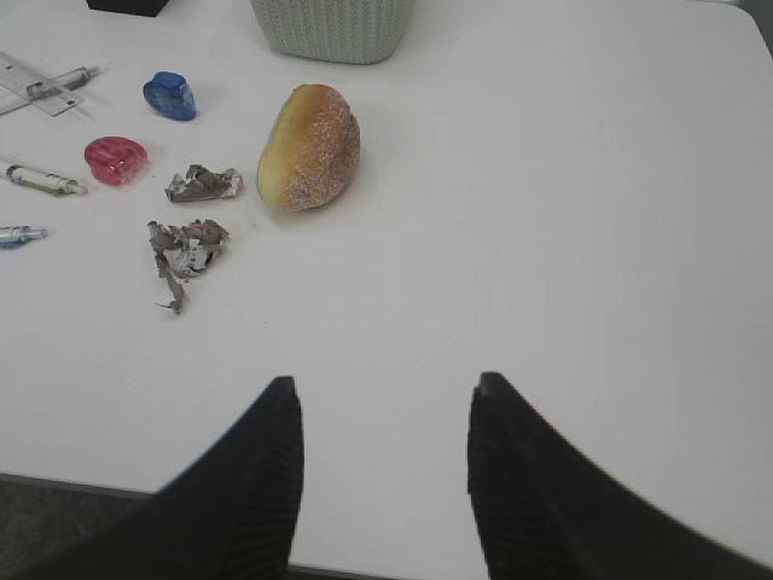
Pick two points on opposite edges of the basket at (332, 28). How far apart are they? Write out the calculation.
Real span: about 12.9 cm
Opposite edges: (262, 32), (406, 32)
Span in the image = 406 - 262 = 144 px
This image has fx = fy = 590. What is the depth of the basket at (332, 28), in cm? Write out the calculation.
Depth = focal length * real span / span in the image = 590 * 12.9 / 144 = 52.9 cm
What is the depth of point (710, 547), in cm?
6.4
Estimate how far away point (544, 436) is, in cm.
9.1
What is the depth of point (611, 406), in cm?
35.4
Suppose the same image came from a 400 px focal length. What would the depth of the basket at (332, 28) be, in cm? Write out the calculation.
Depth = focal length * real span / span in the image = 400 * 12.9 / 144 = 35.8 cm
